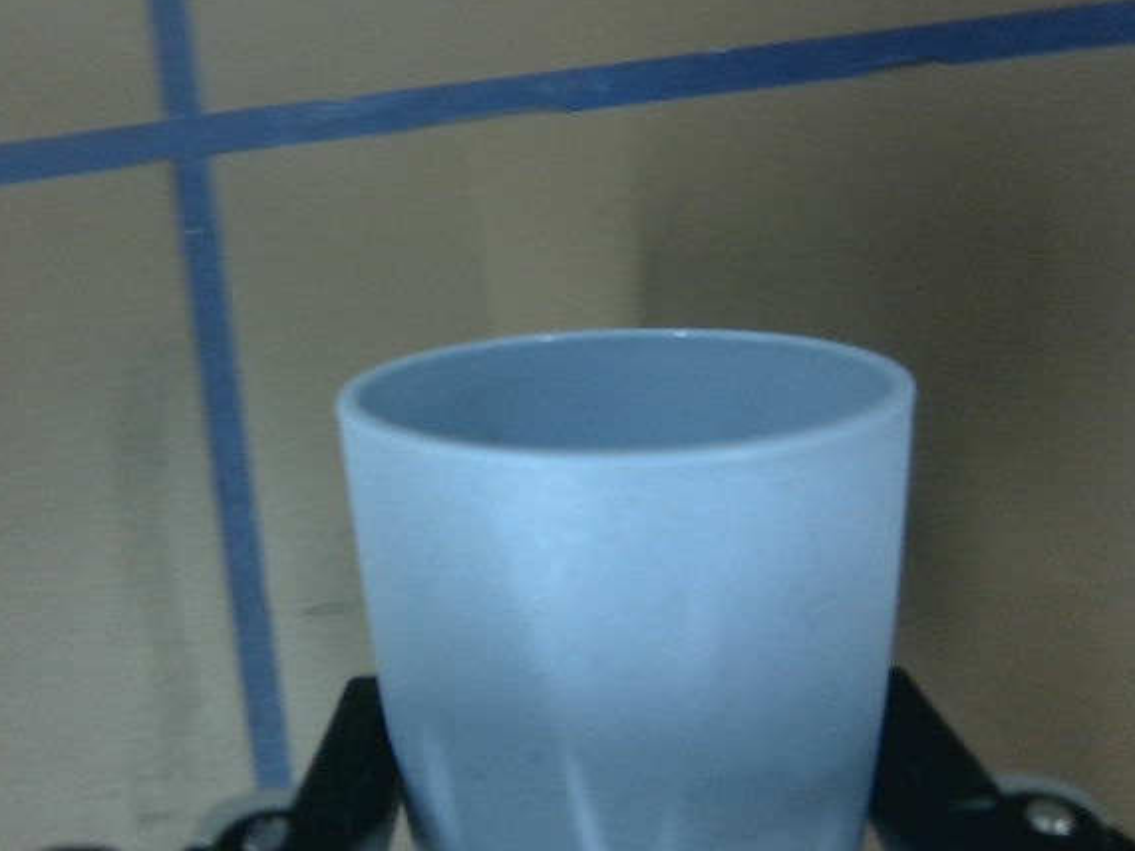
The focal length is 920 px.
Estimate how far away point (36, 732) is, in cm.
23.7
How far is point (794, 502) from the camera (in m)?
0.13
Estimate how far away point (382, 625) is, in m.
0.15
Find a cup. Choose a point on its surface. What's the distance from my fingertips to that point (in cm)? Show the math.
Where the fingertips would meet: pixel (622, 706), depth: about 16.0 cm
Cup: pixel (627, 533), depth: about 12.3 cm
Forward = object depth - fingertip depth = 12.3 - 16.0 = -3.7 cm
Right of the fingertips: about -0.2 cm
Down from the fingertips: about -3.6 cm
Straight-line distance = sqrt(forward^2 + right^2 + down^2) = sqrt((-3.7)^2 + (-0.2)^2 + (-3.6)^2) = 5.2 cm
